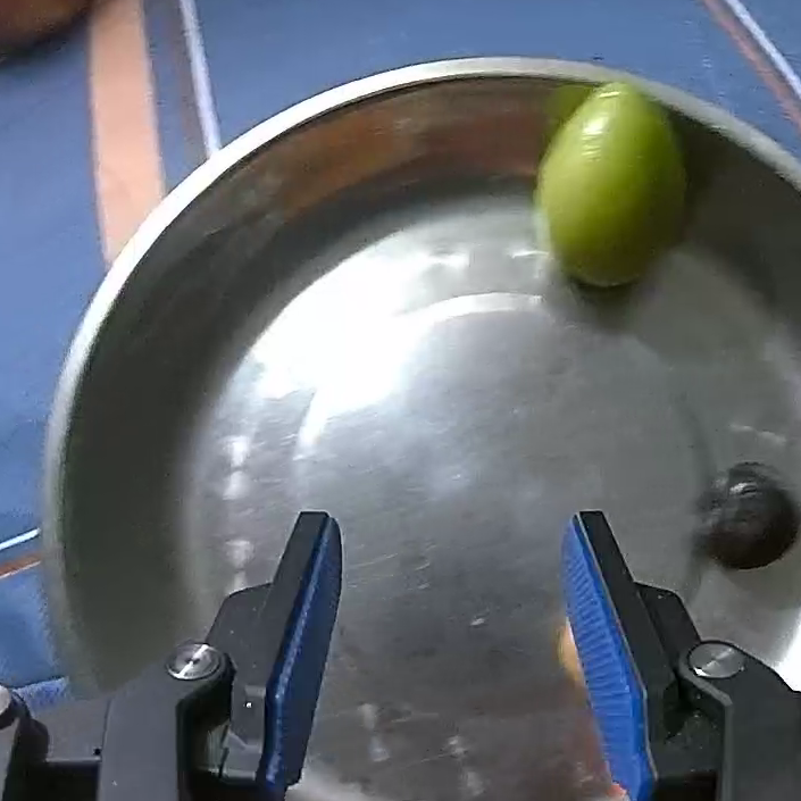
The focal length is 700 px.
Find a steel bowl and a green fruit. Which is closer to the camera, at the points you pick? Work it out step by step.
Steel bowl: at (343, 323), depth ≈ 19.8 cm
Green fruit: at (608, 184), depth ≈ 16.3 cm
Compare the depths: 16.3 < 19.8
Closer to the camera: green fruit
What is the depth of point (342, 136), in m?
0.190
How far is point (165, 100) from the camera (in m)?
0.232
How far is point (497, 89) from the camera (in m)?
0.186
